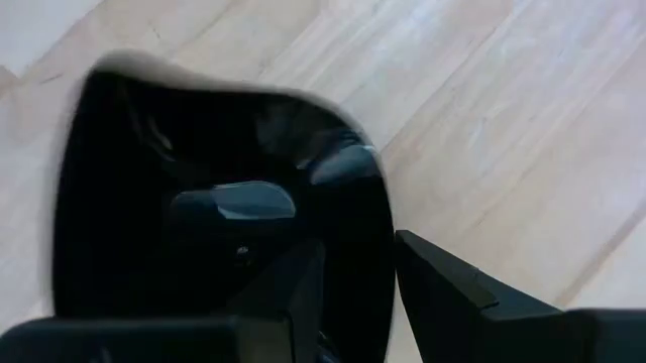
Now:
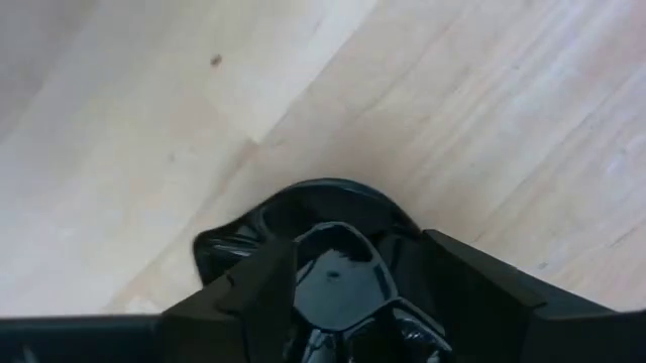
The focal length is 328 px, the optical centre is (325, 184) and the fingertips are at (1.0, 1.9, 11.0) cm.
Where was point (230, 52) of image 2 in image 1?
out of view
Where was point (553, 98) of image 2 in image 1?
[415, 51]
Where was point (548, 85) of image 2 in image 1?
[410, 35]
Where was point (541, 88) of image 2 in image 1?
[402, 37]
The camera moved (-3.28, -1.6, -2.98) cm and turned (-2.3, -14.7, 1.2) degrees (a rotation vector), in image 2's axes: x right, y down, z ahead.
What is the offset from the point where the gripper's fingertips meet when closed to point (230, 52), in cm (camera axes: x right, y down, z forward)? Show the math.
In image 1: out of view, so can't triangulate
Depth by eye ≈ 13.4 cm
Right of the camera = (x − centre x) × depth / focal length = (230 − 325) × 13.4 / 328 = -3.9 cm
Down from the camera = (y − centre y) × depth / focal length = (52 − 184) × 13.4 / 328 = -5.4 cm
Offset = (right, down, depth) − fingertips = (-3.9, -5.4, 13.4) − (1.0, 1.9, 11.0) = (-4.9, -7.3, 2.4) cm
If I closed now, would that point be between the fingertips? no
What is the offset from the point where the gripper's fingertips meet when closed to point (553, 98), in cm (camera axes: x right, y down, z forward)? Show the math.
In image 1: (415, 51)
Lens distortion: small
With the camera's turn undone = (415, 51) rotated by (2.3, 14.7, -1.2) degrees = (514, 16)
Parallax in y = 16 − 98 = -82 px
Pixels from centre = 16 − 184 = -168 px
Depth = (focal length × move down − pixels from centre × move ahead) / parallax = (328 × (-1.6) − (-168) × (-2.98)) / (-82) = (-524.8 − 500.64) / (-82) = -1025.44 / (-82) = 12.5 cm
Right of the camera ≈ 8.8 cm
Down from the camera ≈ -3.4 cm
Offset = (right, down, depth) − fingertips = (8.8, -3.4, 12.5) − (1.0, 1.9, 11.0) = (7.8, -5.3, 1.5) cm
If I closed now, would that point be between the fingertips? no
